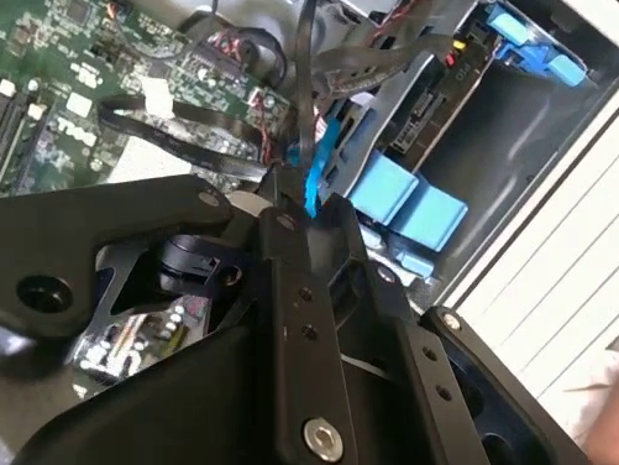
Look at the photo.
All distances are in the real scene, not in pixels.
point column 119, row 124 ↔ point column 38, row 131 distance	0.159 metres
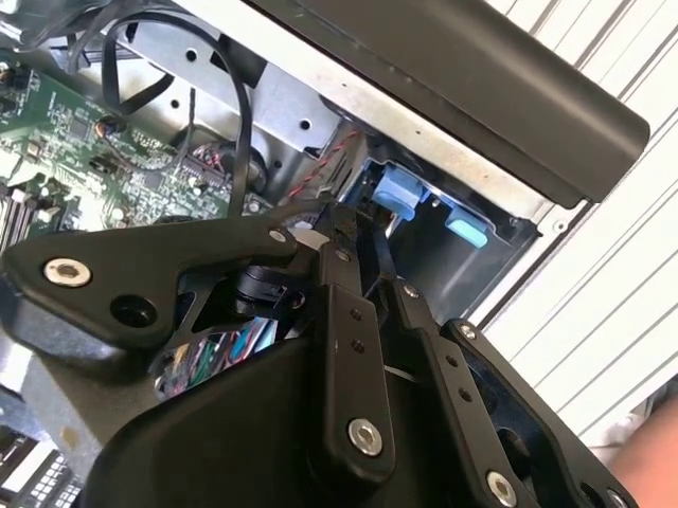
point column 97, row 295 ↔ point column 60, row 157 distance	0.291 metres
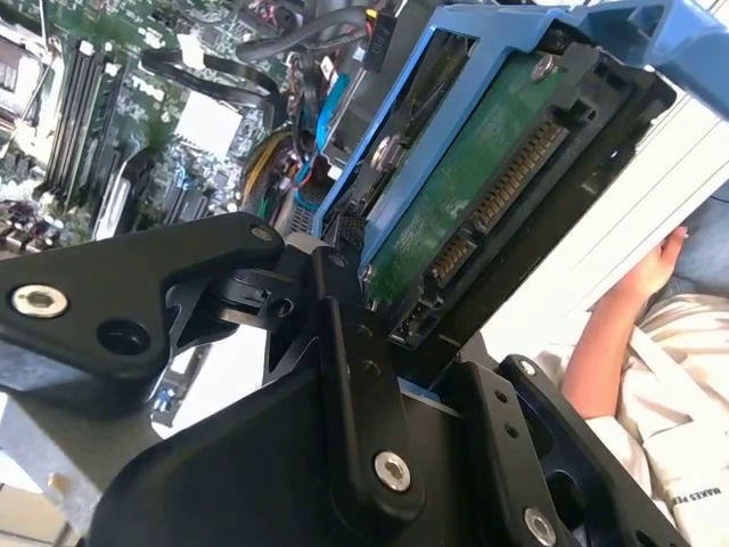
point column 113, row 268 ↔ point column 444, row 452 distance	0.067 metres
